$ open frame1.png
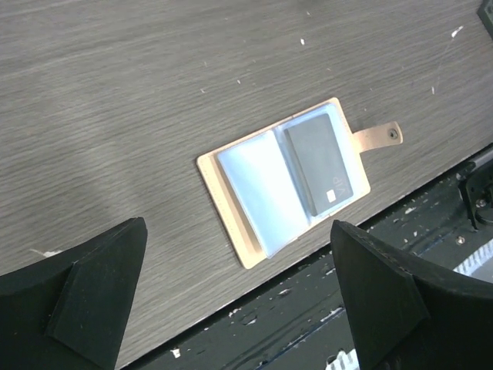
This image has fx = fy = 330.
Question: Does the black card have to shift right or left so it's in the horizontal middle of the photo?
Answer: left

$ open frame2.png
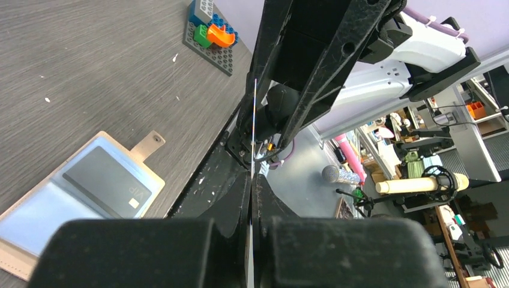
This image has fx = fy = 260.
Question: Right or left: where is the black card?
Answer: left

